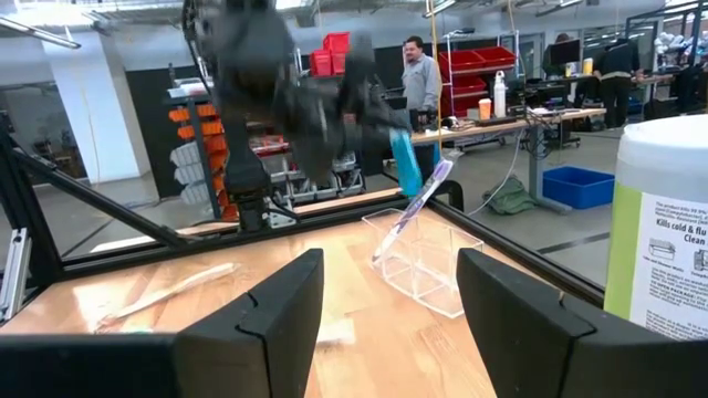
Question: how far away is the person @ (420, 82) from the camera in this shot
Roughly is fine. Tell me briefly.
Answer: About 2.9 meters.

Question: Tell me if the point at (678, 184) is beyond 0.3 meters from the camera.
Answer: No

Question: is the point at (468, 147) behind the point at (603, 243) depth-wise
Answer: Yes

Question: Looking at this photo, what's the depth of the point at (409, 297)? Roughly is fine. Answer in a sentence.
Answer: The point at (409, 297) sits about 0.5 meters away.

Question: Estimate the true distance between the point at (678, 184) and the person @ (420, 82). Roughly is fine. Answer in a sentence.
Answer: That's roughly 2.9 meters.

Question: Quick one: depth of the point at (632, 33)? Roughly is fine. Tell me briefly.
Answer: Close to 4.7 meters.

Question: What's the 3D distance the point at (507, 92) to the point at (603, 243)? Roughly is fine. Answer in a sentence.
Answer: My estimate is 1.5 meters.

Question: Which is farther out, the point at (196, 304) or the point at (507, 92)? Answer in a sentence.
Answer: The point at (507, 92) is more distant.

